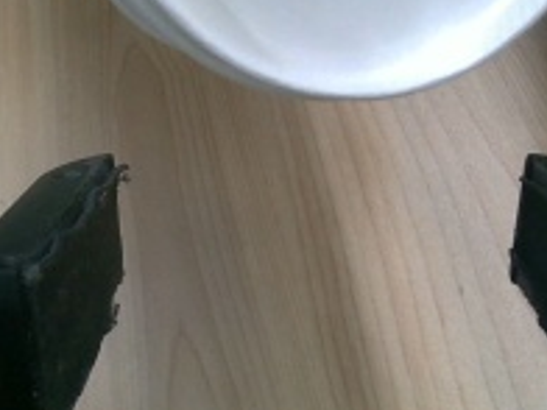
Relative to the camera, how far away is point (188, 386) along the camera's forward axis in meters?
0.20

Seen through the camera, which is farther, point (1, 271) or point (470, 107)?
point (470, 107)

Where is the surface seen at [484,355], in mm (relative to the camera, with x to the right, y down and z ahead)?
(65, 46, 190)

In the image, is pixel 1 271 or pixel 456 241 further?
pixel 456 241

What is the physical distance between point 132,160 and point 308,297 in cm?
8.8

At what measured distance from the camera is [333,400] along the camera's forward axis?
19.3 centimetres

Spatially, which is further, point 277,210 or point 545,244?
point 277,210

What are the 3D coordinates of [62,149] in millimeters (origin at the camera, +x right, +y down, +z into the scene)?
(-85, -23, 244)

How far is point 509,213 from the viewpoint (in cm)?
20.5

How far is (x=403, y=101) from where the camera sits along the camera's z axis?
22.7cm

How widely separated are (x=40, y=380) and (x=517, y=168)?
0.596 ft

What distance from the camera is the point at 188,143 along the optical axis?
0.23 m

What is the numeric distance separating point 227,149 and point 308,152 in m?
0.03

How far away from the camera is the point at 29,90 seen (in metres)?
0.26

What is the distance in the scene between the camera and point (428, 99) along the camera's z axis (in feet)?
0.74

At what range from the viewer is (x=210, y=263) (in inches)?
8.49

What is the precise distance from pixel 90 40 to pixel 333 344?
0.17 meters

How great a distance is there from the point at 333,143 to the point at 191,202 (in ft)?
0.19

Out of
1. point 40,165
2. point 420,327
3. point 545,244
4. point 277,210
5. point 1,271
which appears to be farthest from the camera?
point 40,165

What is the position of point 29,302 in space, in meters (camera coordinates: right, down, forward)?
(-0.027, 0.011, 0.068)

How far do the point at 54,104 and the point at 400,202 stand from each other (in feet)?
0.49

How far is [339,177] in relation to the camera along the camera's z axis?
22.0 cm

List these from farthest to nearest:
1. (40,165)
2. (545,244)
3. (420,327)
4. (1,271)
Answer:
(40,165), (420,327), (545,244), (1,271)
